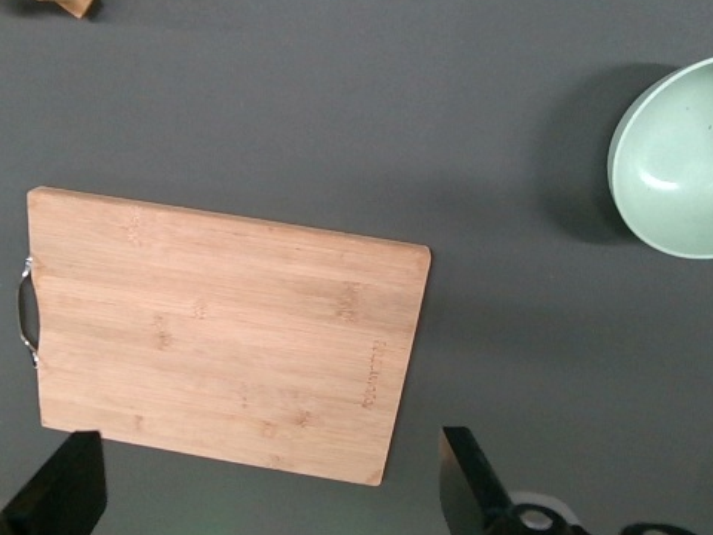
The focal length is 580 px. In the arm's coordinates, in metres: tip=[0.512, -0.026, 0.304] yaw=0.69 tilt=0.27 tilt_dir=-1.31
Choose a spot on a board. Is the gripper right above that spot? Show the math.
Board: at (217, 332)
Going straight down, the gripper lands at: (339, 200)
Gap right in the image ≈ -0.105 m
Gap up in the image ≈ -0.113 m
Image right, in the arm's axes = (cos(yaw), sin(yaw)) = (cos(0.69), sin(0.69)) = (0.771, 0.637)
Image up, in the arm's axes = (-sin(yaw), cos(yaw)) = (-0.637, 0.771)
Move = gap right × image right + gap up × image up = -0.105 × (0.771, 0.637) + (-0.113) × (-0.637, 0.771) = (-0.009, -0.154) m
New position = tip + move = (0.512, -0.026) + (-0.009, -0.154) = (0.503, -0.180) m
Length of the move = √((-0.009)² + (-0.154)²) = 0.154 m
Lined up (within 0.02 m)? 0.154 ≥ 0.02, so no
